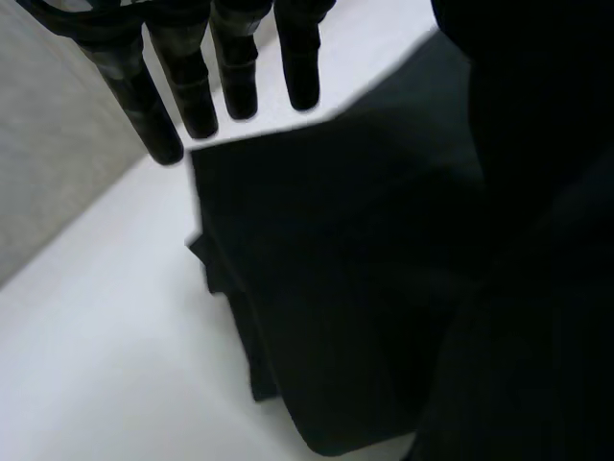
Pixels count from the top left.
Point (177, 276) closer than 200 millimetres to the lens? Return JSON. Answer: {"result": false}
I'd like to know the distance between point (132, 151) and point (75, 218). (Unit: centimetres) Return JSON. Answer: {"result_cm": 11.4}
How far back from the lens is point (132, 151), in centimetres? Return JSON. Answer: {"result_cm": 50.8}
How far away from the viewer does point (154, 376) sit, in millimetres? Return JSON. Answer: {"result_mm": 263}
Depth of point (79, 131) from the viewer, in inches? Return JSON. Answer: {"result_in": 18.2}
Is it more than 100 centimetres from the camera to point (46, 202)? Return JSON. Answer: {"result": false}
